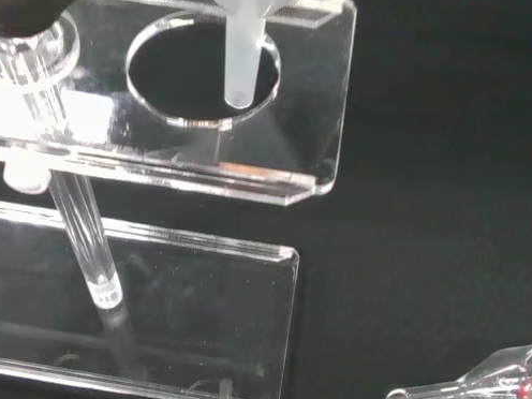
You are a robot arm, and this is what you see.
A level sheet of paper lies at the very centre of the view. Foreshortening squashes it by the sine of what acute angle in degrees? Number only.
57
